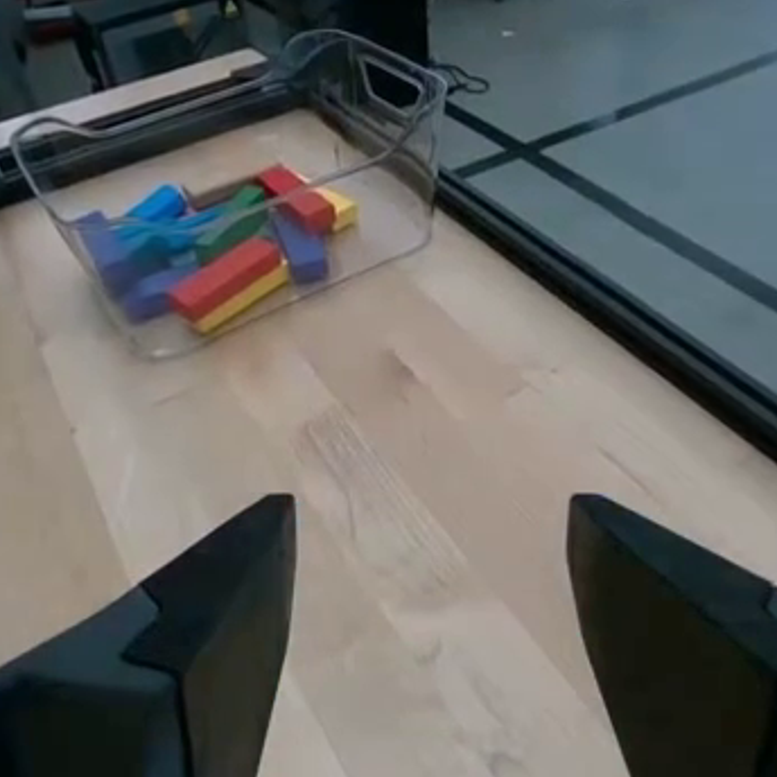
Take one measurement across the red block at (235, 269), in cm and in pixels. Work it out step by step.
Real size ≈ 7.9 cm
Edges: (174, 310), (274, 244)
Apparent size = √((274 − 174)² + (310 − 244)²) = 120 px
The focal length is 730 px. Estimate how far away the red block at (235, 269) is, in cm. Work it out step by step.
Depth = focal length × real size / apparent size = 730 × 7.9 / 120 = 48.1 cm
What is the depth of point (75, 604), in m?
0.34
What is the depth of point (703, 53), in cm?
277.2
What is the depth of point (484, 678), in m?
0.30
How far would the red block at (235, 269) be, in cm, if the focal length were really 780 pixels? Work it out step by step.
Depth = focal length × real size / apparent size = 780 × 7.9 / 120 = 51.4 cm
